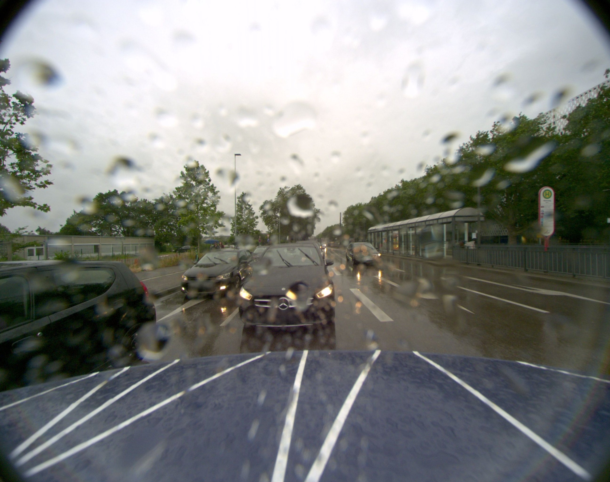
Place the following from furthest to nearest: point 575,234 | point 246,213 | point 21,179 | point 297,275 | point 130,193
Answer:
point 130,193 → point 575,234 → point 246,213 → point 21,179 → point 297,275

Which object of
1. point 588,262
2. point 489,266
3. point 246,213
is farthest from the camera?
point 246,213

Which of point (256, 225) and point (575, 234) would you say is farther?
point (575, 234)

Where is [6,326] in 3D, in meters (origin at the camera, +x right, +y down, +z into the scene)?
(-2.48, 0.69, 1.77)

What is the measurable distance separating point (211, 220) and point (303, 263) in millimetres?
14902

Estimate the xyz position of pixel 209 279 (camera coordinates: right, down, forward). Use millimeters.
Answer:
(-2760, 1019, 6082)

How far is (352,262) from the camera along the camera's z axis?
1425cm

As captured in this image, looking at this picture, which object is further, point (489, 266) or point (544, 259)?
point (489, 266)

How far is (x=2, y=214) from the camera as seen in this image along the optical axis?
732 cm

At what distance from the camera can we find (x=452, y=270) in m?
10.8

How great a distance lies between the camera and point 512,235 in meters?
34.3

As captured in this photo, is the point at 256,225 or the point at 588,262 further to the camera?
the point at 256,225

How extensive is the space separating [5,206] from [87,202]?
63.4 meters

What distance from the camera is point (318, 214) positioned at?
6436 cm

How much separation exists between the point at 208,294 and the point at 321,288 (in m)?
3.80

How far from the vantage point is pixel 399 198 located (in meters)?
57.6

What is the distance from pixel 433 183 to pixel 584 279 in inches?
1295

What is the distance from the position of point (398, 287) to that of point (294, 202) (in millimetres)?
53748

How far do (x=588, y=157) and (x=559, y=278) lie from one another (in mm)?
24761

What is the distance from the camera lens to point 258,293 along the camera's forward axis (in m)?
3.69

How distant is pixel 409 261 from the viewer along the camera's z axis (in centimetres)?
1545

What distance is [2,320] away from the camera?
1.73 m

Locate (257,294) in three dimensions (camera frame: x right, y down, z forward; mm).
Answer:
(-814, 850, 3580)
